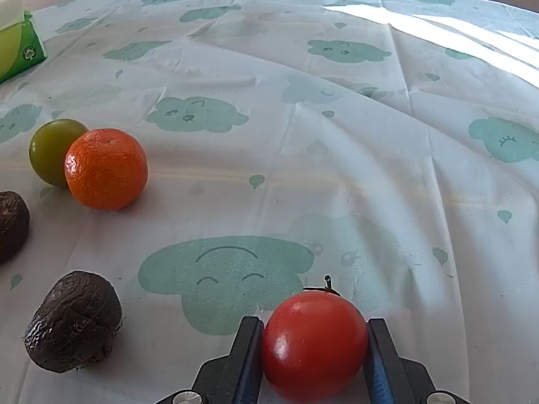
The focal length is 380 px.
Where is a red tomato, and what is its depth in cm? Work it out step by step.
Pixel: (313, 345)
Edges: (272, 385), (352, 305)
Size in the image = sqrt((352 - 272)**2 + (385 - 305)**2) = 113 px
Real size ~ 3.2 cm
Distance from the camera = focal length * real size / size in the image = 380 * 3.2 / 113 = 10.8 cm
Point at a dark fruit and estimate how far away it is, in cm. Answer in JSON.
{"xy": [72, 329], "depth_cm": 10.1}
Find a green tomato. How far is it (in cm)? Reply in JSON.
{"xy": [51, 141], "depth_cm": 15.7}
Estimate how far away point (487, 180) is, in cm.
17.9
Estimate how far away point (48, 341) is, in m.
0.094
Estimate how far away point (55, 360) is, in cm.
9.6
